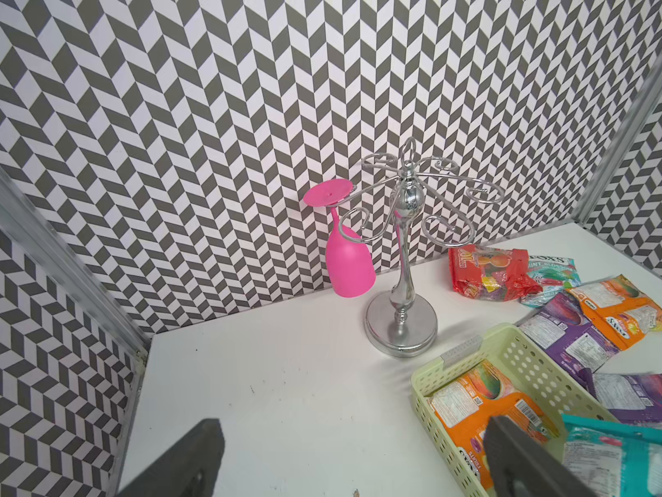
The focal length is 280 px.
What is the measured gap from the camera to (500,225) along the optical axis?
28.24 inches

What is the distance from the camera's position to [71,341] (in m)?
0.47

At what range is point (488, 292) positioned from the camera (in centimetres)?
56.2

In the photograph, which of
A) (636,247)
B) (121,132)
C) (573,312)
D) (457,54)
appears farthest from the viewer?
(636,247)

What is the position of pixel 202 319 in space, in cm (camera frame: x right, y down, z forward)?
(-28.3, 15.1, 62.2)

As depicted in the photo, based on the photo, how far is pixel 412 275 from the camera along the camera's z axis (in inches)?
26.16

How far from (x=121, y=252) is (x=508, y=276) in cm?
73.7

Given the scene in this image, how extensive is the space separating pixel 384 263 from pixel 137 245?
0.51 meters

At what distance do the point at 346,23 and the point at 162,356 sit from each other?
632mm

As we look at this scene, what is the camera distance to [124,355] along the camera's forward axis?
0.58m

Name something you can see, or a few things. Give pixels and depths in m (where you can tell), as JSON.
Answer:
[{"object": "silver glass stand", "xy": [400, 318]}, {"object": "orange candy bag", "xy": [473, 400], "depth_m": 0.437}, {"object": "pale-green basket", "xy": [521, 344], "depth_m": 0.439}]

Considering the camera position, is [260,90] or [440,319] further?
[440,319]

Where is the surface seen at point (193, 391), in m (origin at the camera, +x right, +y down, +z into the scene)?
(-0.249, 0.245, 0.500)

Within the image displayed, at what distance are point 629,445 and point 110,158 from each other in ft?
2.46

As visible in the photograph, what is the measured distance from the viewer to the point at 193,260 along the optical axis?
53.9 centimetres

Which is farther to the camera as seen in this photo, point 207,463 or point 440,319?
point 440,319

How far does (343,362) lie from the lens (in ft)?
1.70

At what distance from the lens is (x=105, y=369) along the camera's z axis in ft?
1.71
